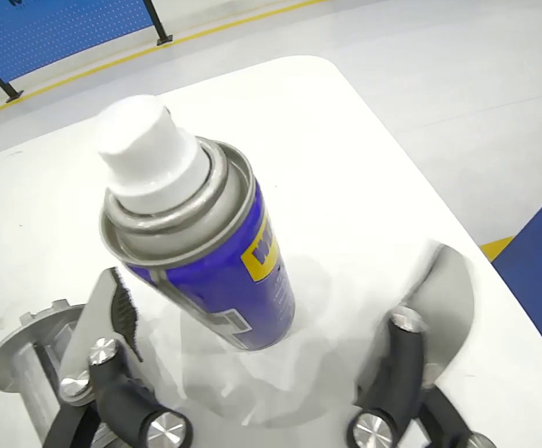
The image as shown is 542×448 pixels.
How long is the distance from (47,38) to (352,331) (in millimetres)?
3001

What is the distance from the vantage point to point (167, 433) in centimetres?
5.5

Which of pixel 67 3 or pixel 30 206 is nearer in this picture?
pixel 30 206

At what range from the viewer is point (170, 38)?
2246 millimetres

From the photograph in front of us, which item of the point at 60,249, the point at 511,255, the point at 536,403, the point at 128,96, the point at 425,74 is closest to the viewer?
the point at 536,403

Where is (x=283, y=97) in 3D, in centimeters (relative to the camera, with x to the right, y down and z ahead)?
(0.9, -11.5, 26.5)

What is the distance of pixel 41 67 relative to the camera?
227.1 centimetres

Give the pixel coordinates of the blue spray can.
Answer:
(220,249)

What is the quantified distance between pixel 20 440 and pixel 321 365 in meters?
0.16

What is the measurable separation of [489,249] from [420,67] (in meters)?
1.07

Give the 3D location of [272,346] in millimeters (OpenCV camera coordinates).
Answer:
(-1, 62, 136)

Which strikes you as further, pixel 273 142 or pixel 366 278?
pixel 273 142

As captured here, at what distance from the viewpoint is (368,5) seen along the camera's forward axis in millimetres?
1966

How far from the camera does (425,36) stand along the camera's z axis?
158.9 centimetres

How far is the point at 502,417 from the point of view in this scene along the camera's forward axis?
0.308 feet

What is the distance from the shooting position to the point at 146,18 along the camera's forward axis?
2.17m

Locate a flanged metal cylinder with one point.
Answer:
(29, 364)

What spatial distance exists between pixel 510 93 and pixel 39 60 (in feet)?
10.32

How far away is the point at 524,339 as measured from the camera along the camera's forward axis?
11.0 centimetres
